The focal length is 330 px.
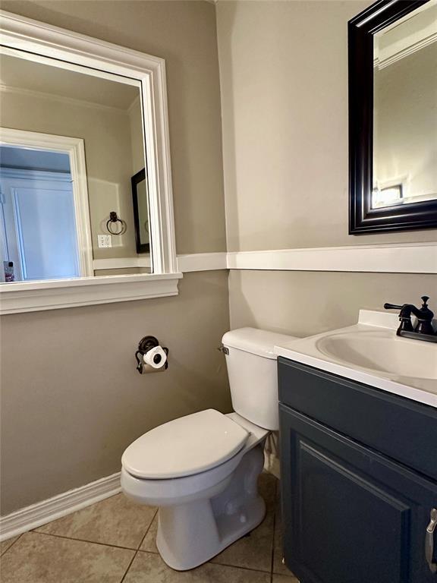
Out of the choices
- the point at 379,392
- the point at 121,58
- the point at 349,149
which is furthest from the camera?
the point at 121,58

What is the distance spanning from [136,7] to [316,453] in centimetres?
191

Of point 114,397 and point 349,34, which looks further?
point 114,397

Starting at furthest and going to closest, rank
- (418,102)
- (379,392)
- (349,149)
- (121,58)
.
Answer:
(121,58) > (349,149) > (418,102) > (379,392)

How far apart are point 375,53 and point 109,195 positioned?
142 cm

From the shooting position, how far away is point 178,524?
1.18 metres

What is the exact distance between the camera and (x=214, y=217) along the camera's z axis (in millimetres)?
1775

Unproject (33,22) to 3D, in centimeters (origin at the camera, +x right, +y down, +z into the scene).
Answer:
(-70, -103, 126)

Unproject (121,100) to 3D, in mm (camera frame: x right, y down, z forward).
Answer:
(-509, -996, 1720)

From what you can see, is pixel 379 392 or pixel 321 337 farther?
pixel 321 337

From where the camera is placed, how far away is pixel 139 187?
5.82 ft

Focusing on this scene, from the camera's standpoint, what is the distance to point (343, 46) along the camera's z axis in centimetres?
115

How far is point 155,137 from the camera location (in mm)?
1561

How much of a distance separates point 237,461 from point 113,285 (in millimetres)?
891

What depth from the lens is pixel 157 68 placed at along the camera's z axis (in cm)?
153

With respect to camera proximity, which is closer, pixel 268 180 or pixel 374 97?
pixel 374 97

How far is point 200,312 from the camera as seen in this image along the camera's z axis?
1780mm

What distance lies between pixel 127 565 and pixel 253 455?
1.96 ft

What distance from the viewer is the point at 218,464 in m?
1.10

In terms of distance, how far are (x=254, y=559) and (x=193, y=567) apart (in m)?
0.22

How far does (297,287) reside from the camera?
4.68 feet

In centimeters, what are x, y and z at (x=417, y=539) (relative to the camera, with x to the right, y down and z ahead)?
(41, 51, 68)

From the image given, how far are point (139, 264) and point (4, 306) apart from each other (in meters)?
0.66
